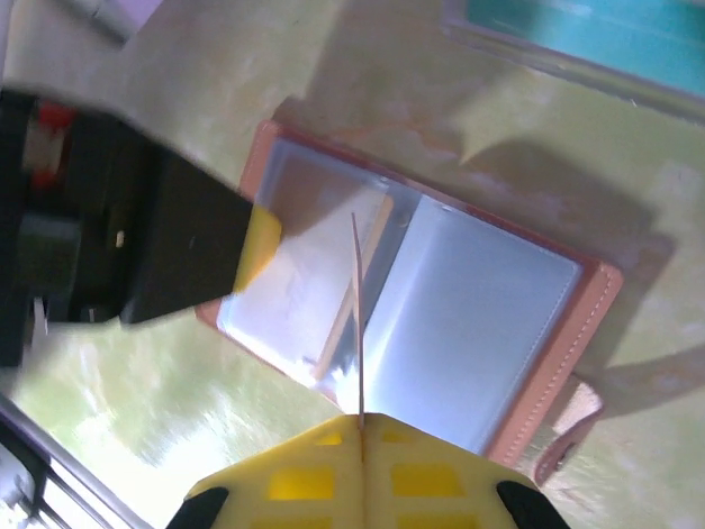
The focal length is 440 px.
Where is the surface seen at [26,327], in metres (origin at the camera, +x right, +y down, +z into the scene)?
(-0.077, 0.015, 0.103)

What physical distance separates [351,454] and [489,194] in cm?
12.1

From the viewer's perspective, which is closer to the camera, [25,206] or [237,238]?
[25,206]

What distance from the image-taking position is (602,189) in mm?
149

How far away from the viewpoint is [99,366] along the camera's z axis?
0.272 meters

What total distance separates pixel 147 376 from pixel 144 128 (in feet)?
0.461

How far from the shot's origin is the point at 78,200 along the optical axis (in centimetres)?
10.5

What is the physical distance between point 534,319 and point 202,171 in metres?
0.119

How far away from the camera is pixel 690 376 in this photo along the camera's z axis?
0.144m

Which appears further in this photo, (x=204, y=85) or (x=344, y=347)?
(x=204, y=85)

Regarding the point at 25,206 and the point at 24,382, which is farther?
the point at 24,382

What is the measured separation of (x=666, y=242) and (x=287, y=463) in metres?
0.141

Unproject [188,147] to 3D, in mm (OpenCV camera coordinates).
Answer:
(-84, -60, 223)

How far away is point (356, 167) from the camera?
18.5cm

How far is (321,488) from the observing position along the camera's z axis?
0.070 metres

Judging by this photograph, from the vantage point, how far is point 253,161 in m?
0.207

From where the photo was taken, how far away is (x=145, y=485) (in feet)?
0.870
